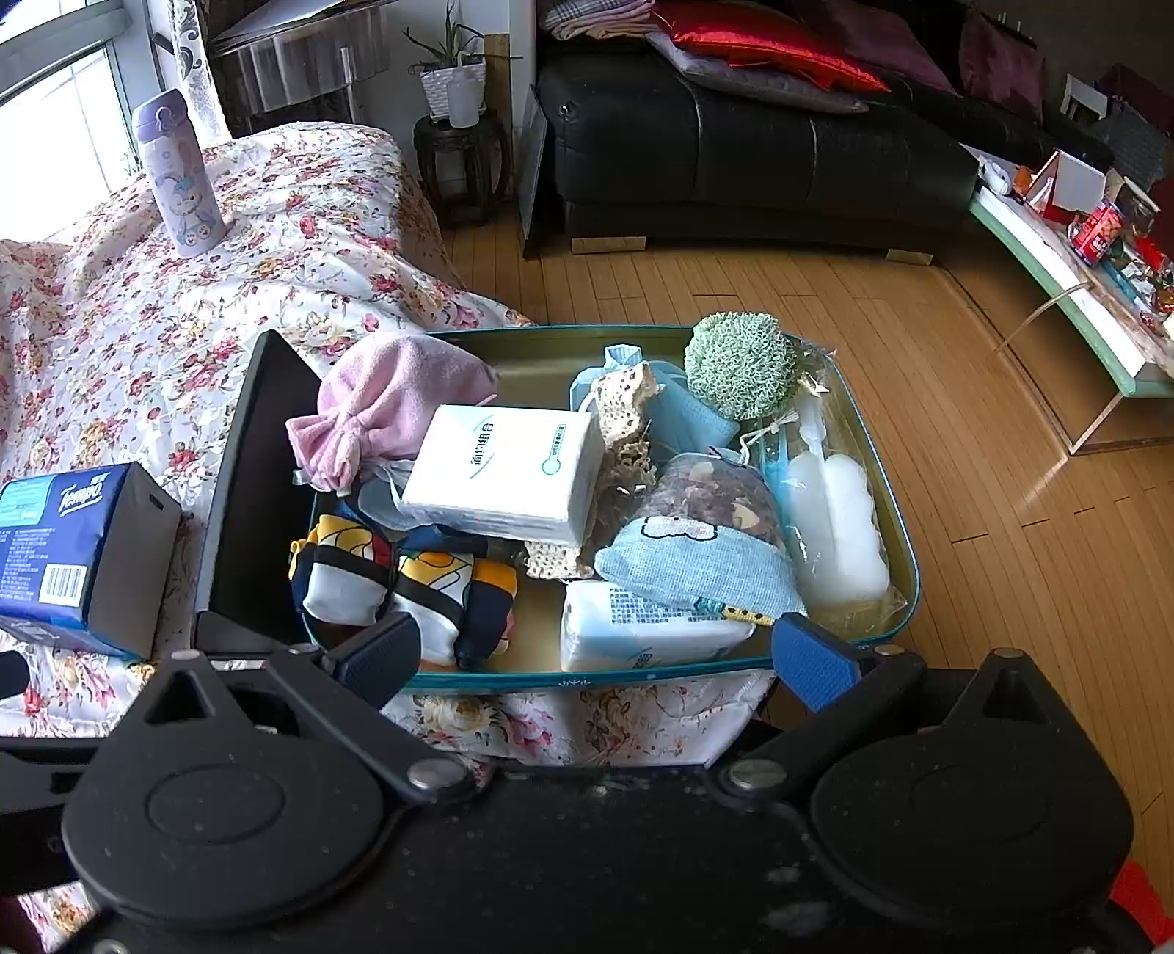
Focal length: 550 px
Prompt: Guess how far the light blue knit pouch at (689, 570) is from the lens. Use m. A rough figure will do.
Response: 0.19 metres.

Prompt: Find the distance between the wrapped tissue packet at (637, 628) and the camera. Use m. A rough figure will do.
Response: 0.19 metres.

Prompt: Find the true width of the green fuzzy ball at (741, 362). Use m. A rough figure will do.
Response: 0.06 metres.

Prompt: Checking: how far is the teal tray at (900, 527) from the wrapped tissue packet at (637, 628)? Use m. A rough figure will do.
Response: 0.15 metres.

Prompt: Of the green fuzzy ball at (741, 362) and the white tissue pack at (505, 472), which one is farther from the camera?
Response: The green fuzzy ball.

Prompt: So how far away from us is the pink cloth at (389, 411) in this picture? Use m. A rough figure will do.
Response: 0.23 metres.

